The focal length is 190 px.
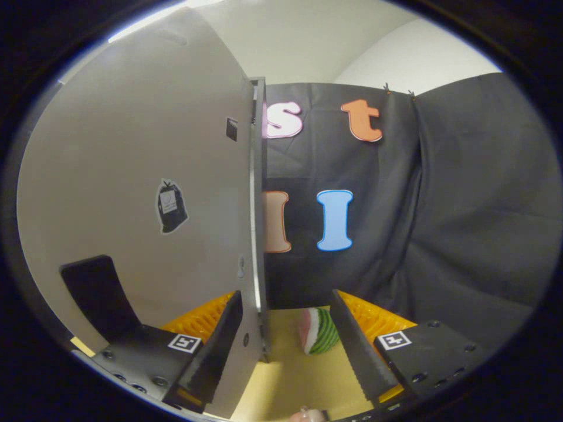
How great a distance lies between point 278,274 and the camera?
0.900 meters

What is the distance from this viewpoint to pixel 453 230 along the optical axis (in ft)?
1.711

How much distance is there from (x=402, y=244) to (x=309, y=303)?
1.921 ft

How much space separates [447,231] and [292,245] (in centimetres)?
69.5

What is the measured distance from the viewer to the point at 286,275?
2.935ft

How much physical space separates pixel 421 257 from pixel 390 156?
55.0 centimetres

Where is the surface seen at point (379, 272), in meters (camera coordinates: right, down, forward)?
(0.490, 0.349, 0.827)

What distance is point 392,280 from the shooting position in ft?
2.726

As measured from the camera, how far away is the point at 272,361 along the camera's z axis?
47.2cm

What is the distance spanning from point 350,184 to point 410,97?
687 millimetres

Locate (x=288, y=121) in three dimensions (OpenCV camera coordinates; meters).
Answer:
(0.027, -0.470, 0.793)

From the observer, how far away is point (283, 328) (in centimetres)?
68.8

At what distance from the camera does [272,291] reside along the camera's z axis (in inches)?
36.04

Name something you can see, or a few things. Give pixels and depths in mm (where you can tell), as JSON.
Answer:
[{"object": "small dark sticker", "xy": [171, 206]}, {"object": "yellow tabletop", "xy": [291, 380]}, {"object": "small round fitting", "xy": [241, 266]}, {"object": "toy watermelon slice", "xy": [318, 332], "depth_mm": 552}, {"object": "shoe cabinet door", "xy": [144, 146]}]

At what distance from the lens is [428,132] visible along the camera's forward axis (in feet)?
2.082
